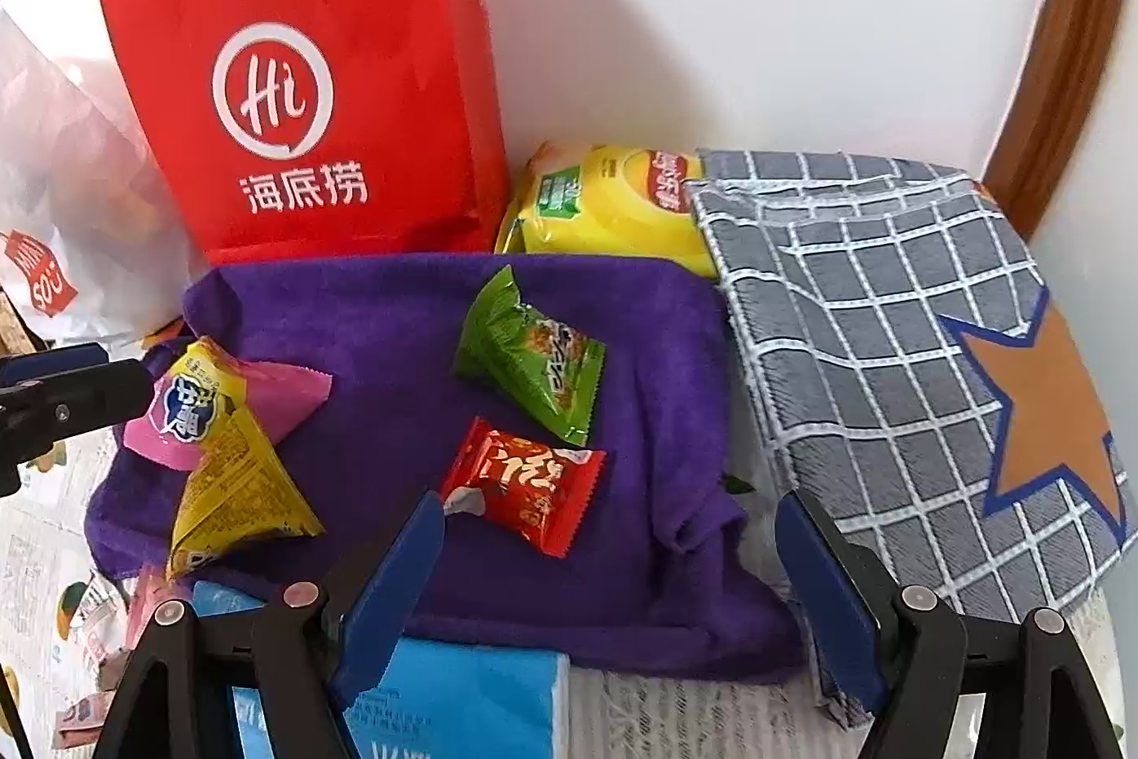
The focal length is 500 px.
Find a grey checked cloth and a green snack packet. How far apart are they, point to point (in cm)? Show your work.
Grey checked cloth: at (842, 259), depth ≈ 29.0 cm
Green snack packet: at (543, 362), depth ≈ 23.6 cm
Offset in the image plane ≈ 19.0 cm
Depth offset = 29.0 − 23.6 = 5.4 cm
Distance = √(offset in the image plane² + depth offset²) = √(19.0² + 5.4²) = 19.8 cm
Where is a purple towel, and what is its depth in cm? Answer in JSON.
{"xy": [651, 590], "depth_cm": 19.4}
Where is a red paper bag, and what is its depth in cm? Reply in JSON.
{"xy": [303, 46], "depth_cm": 17.7}
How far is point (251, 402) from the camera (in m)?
0.20
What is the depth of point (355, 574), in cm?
7.4
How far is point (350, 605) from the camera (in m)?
0.07
